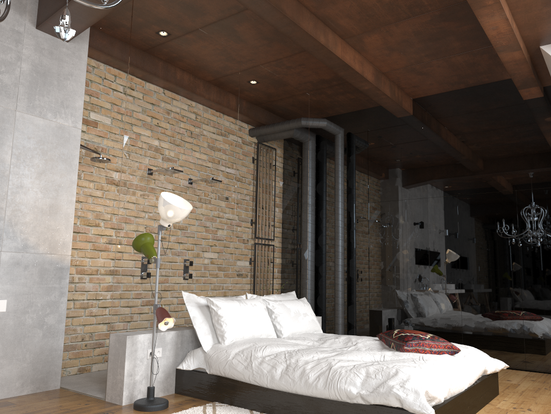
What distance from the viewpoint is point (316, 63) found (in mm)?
5429

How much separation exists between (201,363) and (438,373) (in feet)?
5.86

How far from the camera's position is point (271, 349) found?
12.1ft

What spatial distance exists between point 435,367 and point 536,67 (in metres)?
3.54

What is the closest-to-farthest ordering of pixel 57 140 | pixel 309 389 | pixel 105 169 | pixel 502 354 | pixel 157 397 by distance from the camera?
1. pixel 309 389
2. pixel 157 397
3. pixel 57 140
4. pixel 105 169
5. pixel 502 354

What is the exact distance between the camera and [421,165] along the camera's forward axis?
20.5 feet

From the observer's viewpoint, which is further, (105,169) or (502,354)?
(502,354)

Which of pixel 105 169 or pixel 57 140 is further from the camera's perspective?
pixel 105 169

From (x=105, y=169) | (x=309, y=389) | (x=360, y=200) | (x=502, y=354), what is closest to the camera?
(x=309, y=389)

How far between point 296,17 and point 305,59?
116 centimetres

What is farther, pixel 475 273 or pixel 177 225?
pixel 475 273

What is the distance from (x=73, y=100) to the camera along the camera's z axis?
4261mm

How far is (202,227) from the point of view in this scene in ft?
14.9

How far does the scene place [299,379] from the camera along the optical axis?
319 cm

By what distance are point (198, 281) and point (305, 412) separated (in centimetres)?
174

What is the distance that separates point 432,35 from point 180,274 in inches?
133

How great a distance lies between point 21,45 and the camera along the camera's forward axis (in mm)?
3917

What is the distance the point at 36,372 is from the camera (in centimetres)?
383

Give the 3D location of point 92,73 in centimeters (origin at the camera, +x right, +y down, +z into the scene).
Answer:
(-189, -137, 492)

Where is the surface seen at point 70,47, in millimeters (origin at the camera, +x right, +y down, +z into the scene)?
(-1837, -1428, 4270)

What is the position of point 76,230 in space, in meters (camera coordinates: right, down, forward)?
(-1.94, 0.23, 4.65)

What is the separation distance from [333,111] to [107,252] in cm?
378

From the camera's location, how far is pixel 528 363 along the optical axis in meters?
5.22
